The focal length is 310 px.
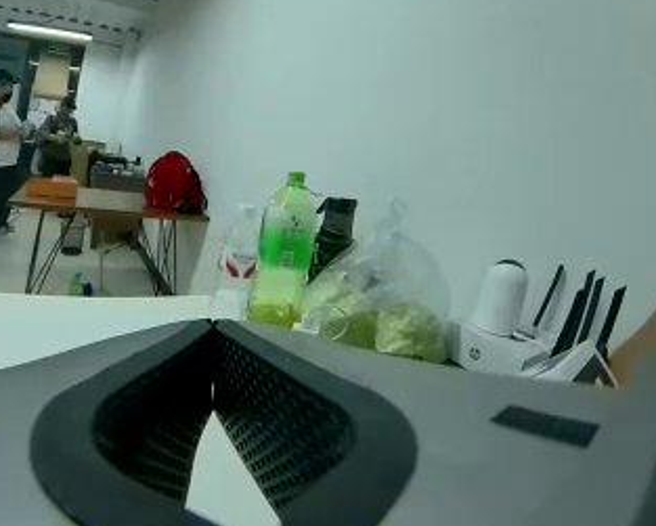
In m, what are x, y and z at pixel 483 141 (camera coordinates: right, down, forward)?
(0.344, -0.236, 0.669)

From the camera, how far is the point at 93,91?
9.658 feet

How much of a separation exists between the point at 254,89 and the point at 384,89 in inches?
27.61

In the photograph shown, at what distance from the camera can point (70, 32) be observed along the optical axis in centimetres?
231.9

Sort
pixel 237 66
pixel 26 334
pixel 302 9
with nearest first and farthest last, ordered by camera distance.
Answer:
pixel 26 334, pixel 302 9, pixel 237 66

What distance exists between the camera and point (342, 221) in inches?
30.01

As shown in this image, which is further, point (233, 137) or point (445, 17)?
point (233, 137)

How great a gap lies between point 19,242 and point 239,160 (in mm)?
2229

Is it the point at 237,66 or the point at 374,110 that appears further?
the point at 237,66

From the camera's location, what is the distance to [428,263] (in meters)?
0.541

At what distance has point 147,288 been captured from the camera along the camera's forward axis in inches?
82.71

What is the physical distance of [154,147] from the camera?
2334 millimetres

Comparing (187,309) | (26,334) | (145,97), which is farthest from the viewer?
(145,97)

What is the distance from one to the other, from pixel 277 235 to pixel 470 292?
449mm

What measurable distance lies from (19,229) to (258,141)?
269.6 cm

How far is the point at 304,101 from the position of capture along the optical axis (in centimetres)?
103.1

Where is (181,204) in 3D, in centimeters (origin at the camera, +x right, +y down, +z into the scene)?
(-74.5, -28.3, 151.0)

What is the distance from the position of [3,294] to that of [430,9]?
1129 millimetres

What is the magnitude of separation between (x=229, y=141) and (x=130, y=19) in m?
3.275

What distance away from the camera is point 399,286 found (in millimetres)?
535

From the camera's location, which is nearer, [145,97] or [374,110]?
[374,110]

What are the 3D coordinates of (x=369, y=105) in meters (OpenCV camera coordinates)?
(0.139, -0.427, 0.853)

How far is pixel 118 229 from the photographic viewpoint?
2.557 m
